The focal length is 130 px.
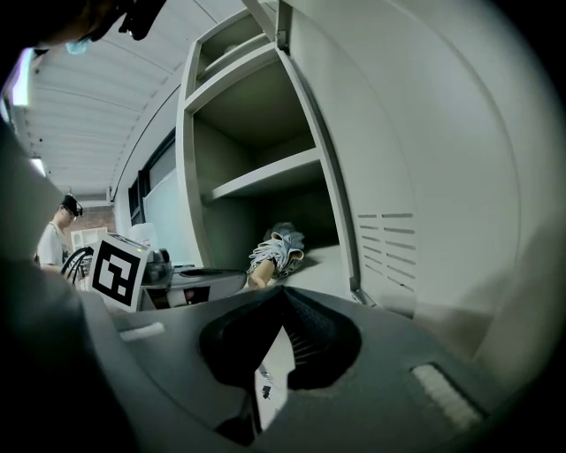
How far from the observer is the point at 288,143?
0.53m

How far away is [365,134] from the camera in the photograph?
80 mm

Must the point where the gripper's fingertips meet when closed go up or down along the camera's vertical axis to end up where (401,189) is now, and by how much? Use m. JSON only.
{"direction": "up", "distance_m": 0.073}

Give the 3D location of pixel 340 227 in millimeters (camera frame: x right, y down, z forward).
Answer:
(64, 5, 141)

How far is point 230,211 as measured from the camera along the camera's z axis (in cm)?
36.4

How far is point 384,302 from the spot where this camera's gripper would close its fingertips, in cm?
10.5

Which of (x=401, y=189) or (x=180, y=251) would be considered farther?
(x=180, y=251)

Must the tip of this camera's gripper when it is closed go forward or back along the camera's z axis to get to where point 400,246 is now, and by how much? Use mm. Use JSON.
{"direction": "back", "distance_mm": 32}

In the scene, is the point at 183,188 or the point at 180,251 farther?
the point at 180,251

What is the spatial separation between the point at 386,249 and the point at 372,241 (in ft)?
0.07

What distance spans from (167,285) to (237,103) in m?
0.40

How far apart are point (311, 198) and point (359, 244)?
426mm

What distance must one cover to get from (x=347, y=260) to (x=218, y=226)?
28.8 centimetres

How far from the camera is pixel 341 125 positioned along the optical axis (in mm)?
107

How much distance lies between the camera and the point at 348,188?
13.7 centimetres

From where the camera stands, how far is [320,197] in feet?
1.75

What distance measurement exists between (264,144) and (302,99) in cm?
45.1

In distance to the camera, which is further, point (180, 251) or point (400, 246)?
point (180, 251)

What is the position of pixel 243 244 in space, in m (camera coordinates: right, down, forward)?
(-0.121, 0.064, 0.391)

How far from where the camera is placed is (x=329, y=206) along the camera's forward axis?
0.52m

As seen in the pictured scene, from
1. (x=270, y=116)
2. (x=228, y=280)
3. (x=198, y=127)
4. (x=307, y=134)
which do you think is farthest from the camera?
(x=307, y=134)

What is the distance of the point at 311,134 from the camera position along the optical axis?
496 millimetres

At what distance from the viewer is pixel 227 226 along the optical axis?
0.34 meters

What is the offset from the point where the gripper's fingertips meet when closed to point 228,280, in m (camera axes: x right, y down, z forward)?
(-0.059, 0.017, 0.041)

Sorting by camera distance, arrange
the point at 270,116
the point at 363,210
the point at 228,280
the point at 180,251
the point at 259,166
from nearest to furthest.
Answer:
the point at 363,210
the point at 228,280
the point at 270,116
the point at 259,166
the point at 180,251

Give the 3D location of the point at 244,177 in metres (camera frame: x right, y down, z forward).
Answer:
(-0.074, -0.087, 0.241)

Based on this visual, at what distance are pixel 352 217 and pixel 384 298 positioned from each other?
0.09 m
